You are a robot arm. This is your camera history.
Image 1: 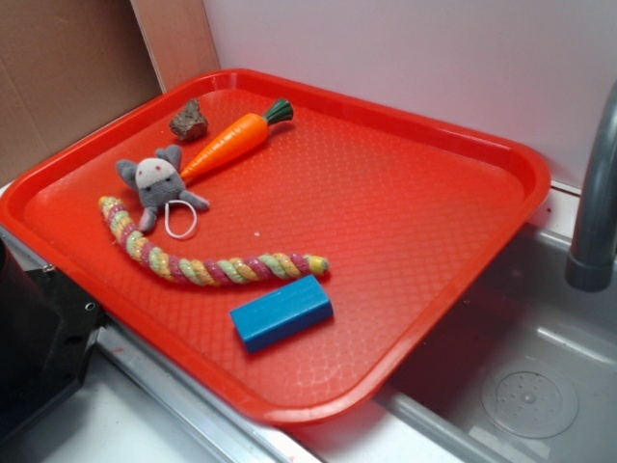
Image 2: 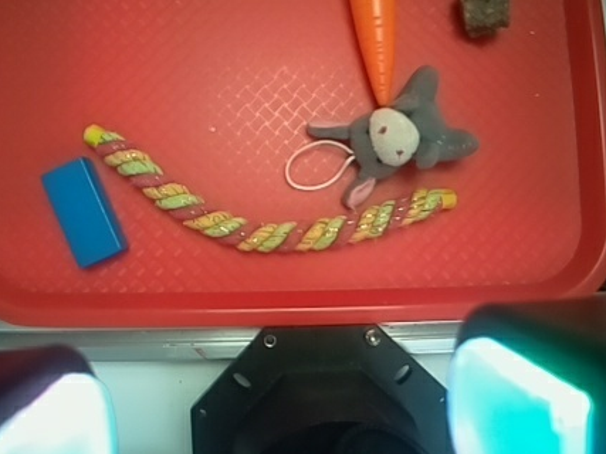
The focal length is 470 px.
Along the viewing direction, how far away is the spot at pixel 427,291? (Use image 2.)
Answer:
28.9 cm from the camera.
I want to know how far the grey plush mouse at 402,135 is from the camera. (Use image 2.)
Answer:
Approximately 25.4 cm.
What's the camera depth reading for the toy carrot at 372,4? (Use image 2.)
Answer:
Roughly 27.4 cm.
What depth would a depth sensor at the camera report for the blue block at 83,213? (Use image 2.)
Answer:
The blue block at 83,213 sits about 27.3 cm away.
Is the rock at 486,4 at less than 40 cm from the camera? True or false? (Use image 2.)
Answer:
True
